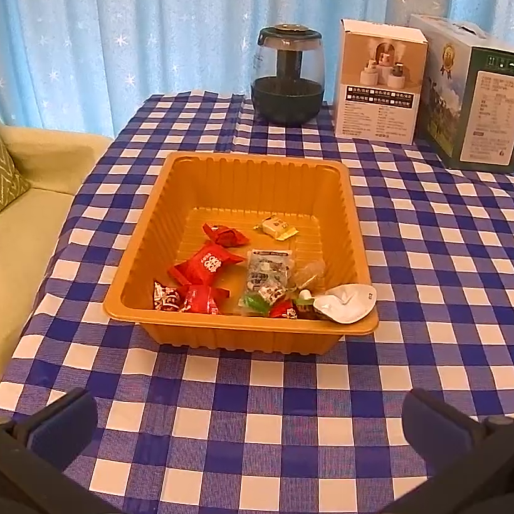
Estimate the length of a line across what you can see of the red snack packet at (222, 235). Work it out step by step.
Physical size: about 5.1 cm
Edge pixels: (203, 229), (246, 243)
Size in the image = sqrt((246 - 203)^2 + (243 - 229)^2) = 45 px
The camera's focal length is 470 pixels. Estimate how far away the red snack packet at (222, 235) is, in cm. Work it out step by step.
Distance = focal length * physical size / size in the image = 470 * 5.1 / 45 = 53.3 cm
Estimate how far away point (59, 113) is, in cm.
128.4
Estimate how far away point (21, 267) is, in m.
1.002
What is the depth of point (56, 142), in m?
1.172
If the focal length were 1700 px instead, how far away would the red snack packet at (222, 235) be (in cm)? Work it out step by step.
Distance = focal length * physical size / size in the image = 1700 * 5.1 / 45 = 192.7 cm
